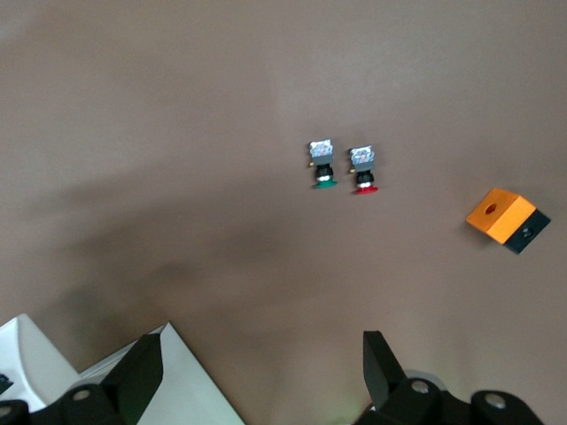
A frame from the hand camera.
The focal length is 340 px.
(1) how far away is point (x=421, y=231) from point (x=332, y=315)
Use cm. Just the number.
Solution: 22.8
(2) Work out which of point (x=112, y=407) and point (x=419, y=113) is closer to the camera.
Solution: point (x=112, y=407)
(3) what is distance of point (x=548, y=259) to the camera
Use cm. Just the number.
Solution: 60.4
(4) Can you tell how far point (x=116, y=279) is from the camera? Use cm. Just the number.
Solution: 66.3
